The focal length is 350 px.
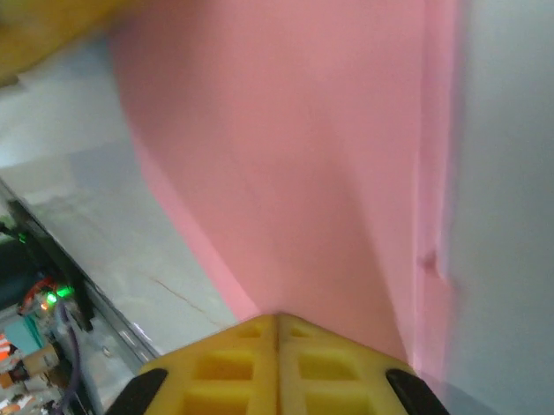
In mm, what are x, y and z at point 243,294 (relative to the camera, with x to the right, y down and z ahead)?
(-10, 26, 103)

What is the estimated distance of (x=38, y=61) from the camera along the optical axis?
0.237 ft

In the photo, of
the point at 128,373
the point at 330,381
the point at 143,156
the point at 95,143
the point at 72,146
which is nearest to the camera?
the point at 330,381

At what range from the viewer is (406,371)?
6.4cm

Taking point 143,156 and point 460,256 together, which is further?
point 143,156

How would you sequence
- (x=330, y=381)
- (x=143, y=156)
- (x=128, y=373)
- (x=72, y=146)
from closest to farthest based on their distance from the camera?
(x=330, y=381) < (x=143, y=156) < (x=72, y=146) < (x=128, y=373)

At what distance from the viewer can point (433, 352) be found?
0.203 ft

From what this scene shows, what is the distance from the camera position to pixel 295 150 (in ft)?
0.223

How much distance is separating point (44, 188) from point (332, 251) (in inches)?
10.49

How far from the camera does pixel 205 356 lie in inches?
2.77

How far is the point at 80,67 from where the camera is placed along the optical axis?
128mm

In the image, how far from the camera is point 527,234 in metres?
0.045

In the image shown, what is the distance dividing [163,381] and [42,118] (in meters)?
0.190

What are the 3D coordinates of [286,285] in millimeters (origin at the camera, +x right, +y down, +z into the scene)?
(2, 19, 86)

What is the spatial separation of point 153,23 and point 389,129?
0.067 m

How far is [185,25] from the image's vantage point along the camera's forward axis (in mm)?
77

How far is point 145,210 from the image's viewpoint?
0.133 meters

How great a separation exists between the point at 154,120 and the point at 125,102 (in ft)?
0.059

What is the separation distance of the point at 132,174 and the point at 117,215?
1.54 inches

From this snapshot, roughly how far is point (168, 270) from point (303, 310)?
0.074 metres

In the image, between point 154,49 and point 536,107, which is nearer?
point 536,107

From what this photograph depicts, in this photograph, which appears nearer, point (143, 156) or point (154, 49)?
point (154, 49)

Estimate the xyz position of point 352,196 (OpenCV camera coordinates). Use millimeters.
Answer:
(13, -2, 62)
